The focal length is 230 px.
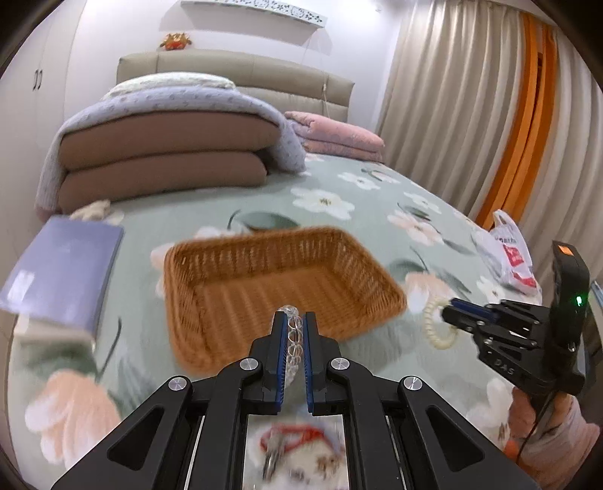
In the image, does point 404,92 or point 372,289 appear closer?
point 372,289

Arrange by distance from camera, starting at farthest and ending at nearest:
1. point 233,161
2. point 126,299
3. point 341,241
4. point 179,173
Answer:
point 233,161, point 179,173, point 341,241, point 126,299

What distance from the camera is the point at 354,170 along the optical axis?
1.114 meters

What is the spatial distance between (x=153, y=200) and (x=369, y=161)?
1.412 meters

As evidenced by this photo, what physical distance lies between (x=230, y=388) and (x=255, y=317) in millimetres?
222

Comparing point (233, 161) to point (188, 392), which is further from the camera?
point (233, 161)

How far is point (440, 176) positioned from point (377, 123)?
0.948 meters

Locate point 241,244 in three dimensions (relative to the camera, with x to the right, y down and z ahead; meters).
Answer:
(-0.078, -0.020, 0.324)

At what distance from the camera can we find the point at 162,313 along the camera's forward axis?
0.877 feet

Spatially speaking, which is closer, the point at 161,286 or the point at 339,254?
the point at 161,286

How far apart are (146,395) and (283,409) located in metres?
0.151

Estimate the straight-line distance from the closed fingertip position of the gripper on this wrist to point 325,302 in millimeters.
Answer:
207

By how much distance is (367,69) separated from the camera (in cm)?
168.3

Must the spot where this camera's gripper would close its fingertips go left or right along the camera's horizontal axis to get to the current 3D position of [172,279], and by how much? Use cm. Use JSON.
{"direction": "left", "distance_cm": 14.0}

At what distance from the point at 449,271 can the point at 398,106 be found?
2.018m

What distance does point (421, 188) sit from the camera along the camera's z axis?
122.7cm

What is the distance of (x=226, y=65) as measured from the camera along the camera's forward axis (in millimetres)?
1128

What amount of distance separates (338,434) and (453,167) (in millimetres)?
1962

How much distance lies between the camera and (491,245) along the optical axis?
63.5 centimetres

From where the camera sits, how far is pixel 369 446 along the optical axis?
0.135 feet

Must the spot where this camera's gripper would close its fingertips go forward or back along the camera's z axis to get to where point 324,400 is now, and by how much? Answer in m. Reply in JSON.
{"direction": "back", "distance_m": 0.065}

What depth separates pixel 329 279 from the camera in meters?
0.375

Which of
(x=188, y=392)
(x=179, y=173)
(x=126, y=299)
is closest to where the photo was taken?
(x=188, y=392)

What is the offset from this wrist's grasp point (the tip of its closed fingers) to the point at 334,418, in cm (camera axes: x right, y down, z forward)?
(4.2, 14.1, 7.8)

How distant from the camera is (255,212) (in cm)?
53.5

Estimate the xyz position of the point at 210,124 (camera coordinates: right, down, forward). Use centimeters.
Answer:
(-22.4, -34.7, 50.4)

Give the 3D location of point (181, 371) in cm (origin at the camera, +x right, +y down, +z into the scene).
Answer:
(-12.9, 12.6, 21.5)
